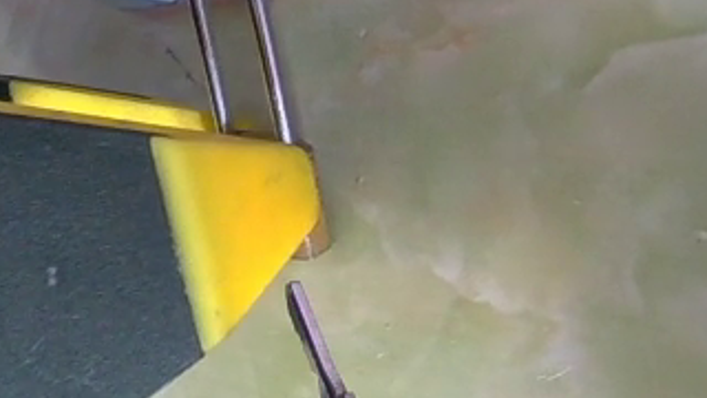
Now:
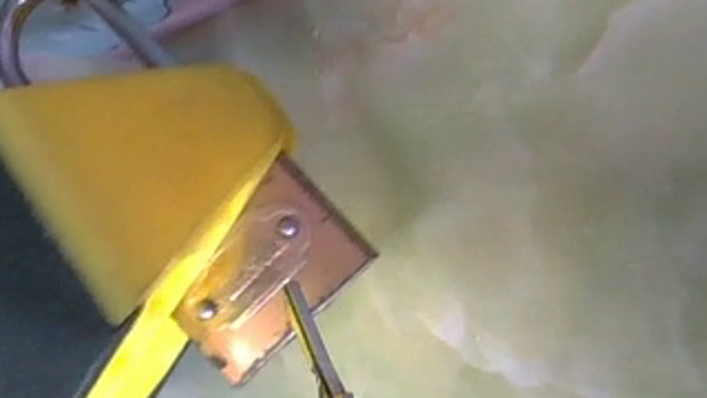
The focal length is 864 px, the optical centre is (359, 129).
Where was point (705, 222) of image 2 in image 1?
[662, 200]
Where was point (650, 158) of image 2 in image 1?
[628, 154]
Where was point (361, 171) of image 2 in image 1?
[388, 144]
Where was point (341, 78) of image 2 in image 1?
[380, 71]
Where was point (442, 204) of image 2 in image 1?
[458, 175]
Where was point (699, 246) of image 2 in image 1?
[655, 216]
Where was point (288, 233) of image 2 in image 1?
moved
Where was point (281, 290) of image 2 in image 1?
moved
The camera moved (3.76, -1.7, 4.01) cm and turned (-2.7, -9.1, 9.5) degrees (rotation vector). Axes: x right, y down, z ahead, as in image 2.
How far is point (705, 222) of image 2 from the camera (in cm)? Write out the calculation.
In image 1: (662, 200)
Lens distortion: small
Corrected for the turn = (662, 200) rotated by (2.7, 9.1, -9.5) degrees = (830, 96)
Parallax in y = 96 - 222 = -126 px
Pixels from centre = 96 - 129 = -33 px
Depth = (focal length * move down - pixels from centre * move ahead) / parallax = (864 * (-1.7) - (-33) * 4.01) / (-126) = (-1468.8 - (-132.33)) / (-126) = -1336.47 / (-126) = 10.6 cm
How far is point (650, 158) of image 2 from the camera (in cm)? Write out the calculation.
In image 1: (628, 154)
Lens distortion: small
Corrected for the turn = (628, 154) rotated by (2.7, 9.1, -9.5) degrees = (785, 54)
Parallax in x = 785 - 650 = 135 px
Pixels from centre = 785 - 359 = 426 px
Depth = (focal length * move right - pixels from centre * move ahead) / parallax = (864 * 3.76 - 426 * 4.01) / 135 = (3248.64 - 1708.26) / 135 = 1540.38 / 135 = 11.4 cm
